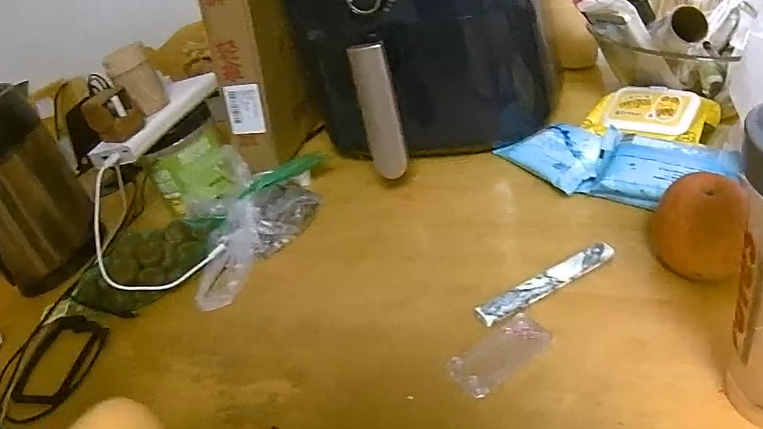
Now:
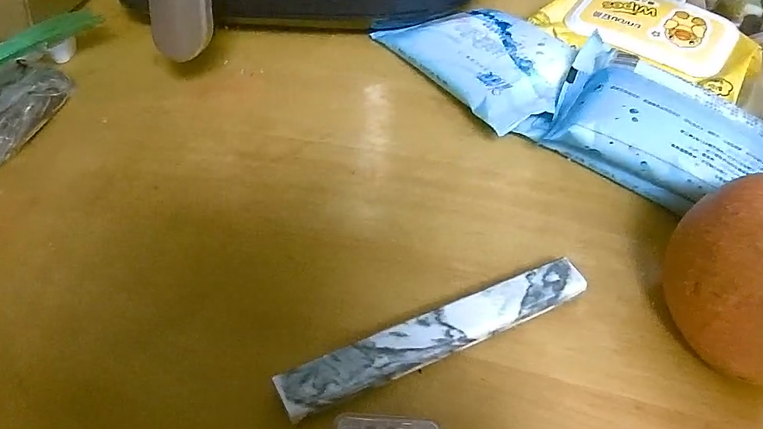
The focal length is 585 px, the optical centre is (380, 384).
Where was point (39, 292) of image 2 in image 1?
[341, 295]
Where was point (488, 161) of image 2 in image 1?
[565, 210]
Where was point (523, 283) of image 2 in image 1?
[582, 254]
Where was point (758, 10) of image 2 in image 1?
[718, 77]
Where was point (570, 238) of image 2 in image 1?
[609, 237]
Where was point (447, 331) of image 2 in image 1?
[550, 279]
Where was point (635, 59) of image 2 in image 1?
[633, 135]
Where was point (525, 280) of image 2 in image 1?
[583, 253]
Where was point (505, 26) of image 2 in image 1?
[566, 132]
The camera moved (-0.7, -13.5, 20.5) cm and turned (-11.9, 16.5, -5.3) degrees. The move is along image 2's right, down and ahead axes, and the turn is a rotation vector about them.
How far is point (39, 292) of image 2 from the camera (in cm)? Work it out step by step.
Same point in image 1: (341, 295)
Lens distortion: too large to triangulate
Depth ≈ 21.1 cm
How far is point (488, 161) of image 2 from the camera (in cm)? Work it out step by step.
Same point in image 1: (565, 210)
Lens distortion: too large to triangulate
Depth ≈ 24.7 cm
